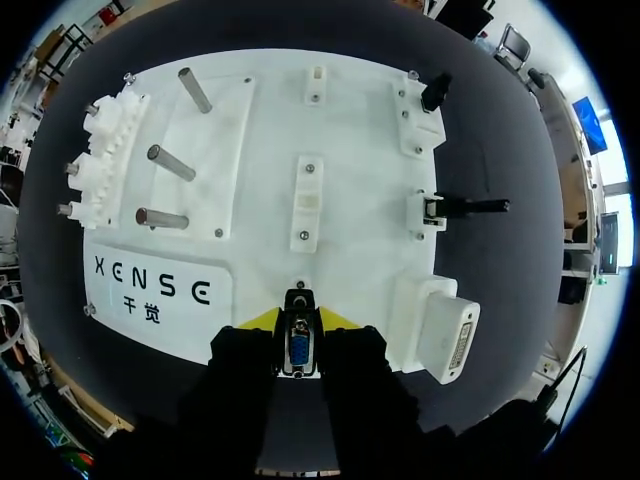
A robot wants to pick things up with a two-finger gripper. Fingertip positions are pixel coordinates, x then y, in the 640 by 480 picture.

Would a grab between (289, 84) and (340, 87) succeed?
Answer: Yes

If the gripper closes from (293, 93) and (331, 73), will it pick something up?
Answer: Yes

